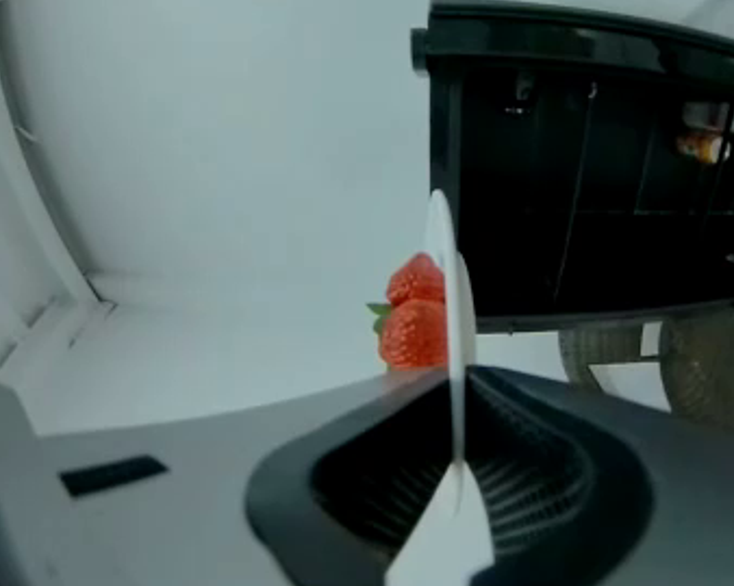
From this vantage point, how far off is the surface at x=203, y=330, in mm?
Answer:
1406 mm
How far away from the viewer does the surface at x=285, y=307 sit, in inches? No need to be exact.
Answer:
56 in
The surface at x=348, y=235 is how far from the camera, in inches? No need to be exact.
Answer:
45 in
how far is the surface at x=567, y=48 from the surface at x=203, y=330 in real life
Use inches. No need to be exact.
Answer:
60 in
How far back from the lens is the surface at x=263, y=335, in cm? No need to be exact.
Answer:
135 cm
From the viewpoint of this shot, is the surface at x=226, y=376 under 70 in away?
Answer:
yes
